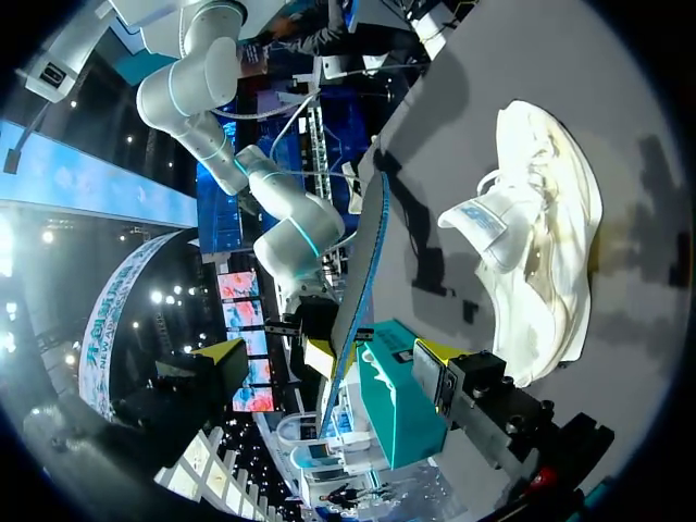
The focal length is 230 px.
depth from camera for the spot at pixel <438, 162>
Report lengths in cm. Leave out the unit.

38.6

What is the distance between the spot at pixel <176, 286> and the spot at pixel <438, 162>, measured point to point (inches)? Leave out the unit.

214.8

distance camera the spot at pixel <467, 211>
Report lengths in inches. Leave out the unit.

5.3

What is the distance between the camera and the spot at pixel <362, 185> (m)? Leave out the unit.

0.942

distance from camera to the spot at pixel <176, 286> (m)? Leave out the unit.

4.170

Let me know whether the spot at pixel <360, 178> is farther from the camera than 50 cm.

yep

